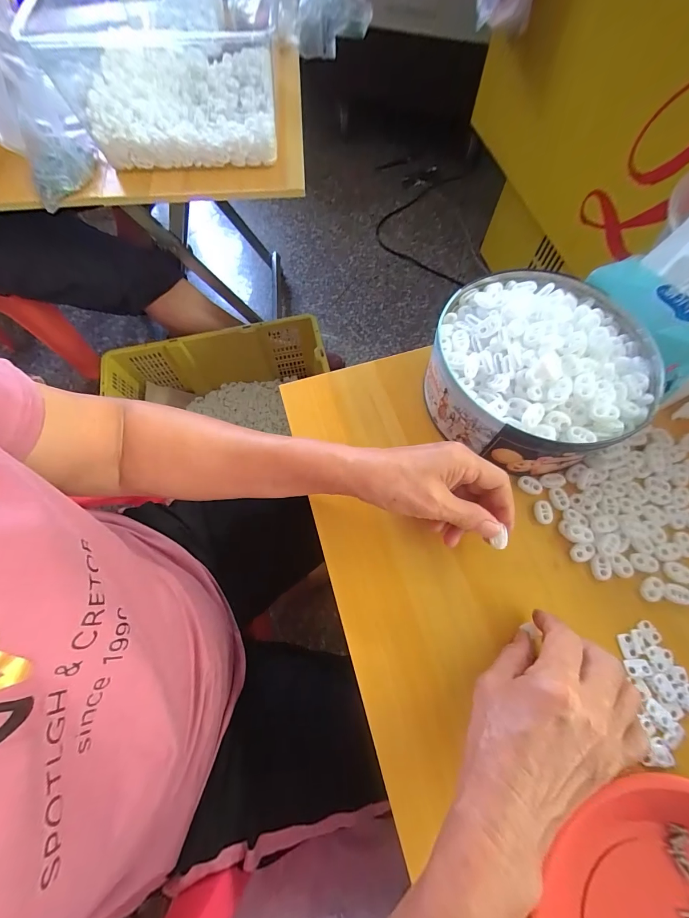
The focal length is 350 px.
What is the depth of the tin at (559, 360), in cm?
33.6
